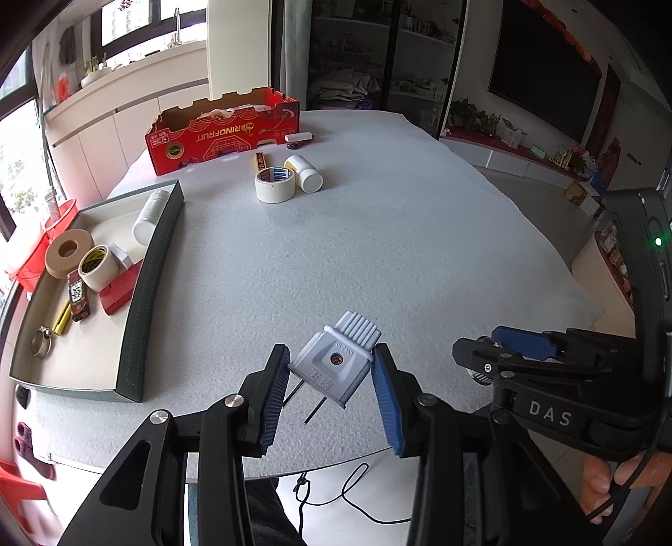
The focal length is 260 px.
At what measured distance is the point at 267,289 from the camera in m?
0.231

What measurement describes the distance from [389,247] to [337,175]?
165 millimetres

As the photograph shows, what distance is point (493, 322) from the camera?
222mm

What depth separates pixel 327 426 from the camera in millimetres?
161

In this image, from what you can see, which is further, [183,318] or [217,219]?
[217,219]

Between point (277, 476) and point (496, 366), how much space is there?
153 millimetres

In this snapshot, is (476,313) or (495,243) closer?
(476,313)

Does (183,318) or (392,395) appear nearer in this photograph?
(392,395)

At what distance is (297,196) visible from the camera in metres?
0.326

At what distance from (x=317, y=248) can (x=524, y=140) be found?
9.108ft

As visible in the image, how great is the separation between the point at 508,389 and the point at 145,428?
13.5 cm

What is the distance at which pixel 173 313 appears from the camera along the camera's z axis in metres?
0.207

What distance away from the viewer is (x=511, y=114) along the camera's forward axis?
146.2cm

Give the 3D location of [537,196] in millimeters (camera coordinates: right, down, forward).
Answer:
(1942, -840, 1720)

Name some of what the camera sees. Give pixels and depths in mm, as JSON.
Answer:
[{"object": "grey two-pin plug", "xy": [336, 363], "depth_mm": 111}, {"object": "tape roll", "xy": [275, 185], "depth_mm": 293}, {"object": "dark-walled tray", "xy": [156, 269], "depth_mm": 221}, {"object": "red cardboard box", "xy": [223, 130], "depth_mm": 372}, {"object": "red block", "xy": [120, 286], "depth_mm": 201}, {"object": "white bottle", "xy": [305, 172], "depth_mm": 311}]

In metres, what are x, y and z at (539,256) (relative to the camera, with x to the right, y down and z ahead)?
(0.319, -0.046, 0.297)

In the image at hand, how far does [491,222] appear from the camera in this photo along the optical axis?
0.332m

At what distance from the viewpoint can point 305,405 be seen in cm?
17.0
